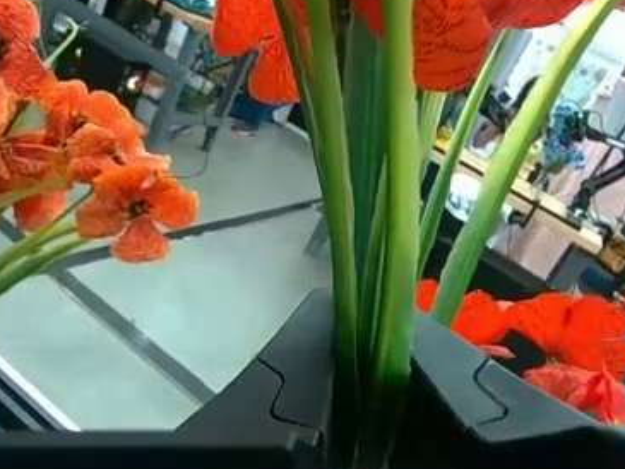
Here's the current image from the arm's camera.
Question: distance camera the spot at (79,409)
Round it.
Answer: Looks like 59in.

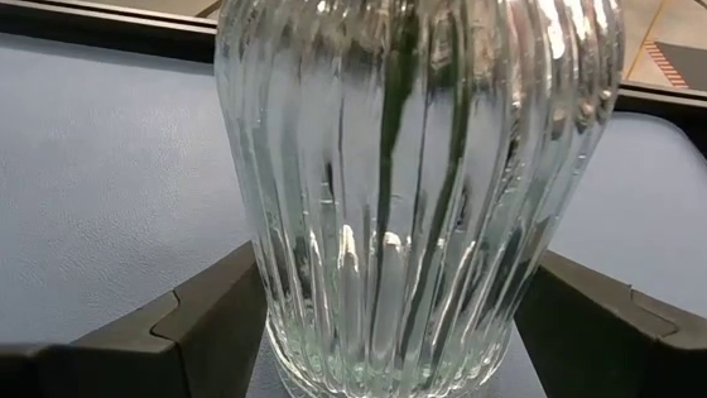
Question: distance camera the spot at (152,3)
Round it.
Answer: Looks like 101in.

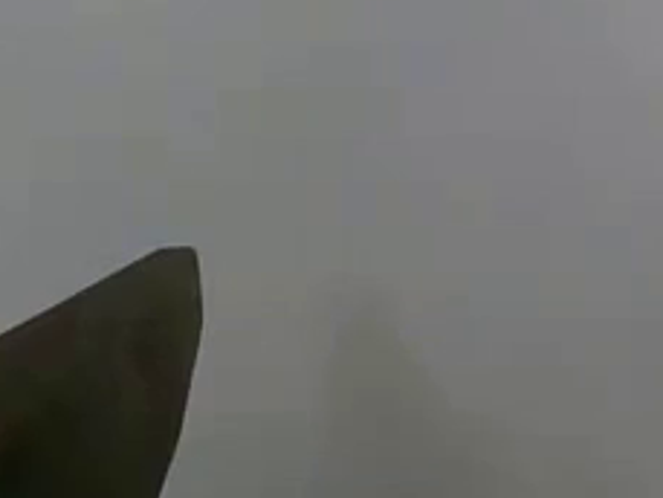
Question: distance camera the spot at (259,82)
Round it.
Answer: Looks like 6in.

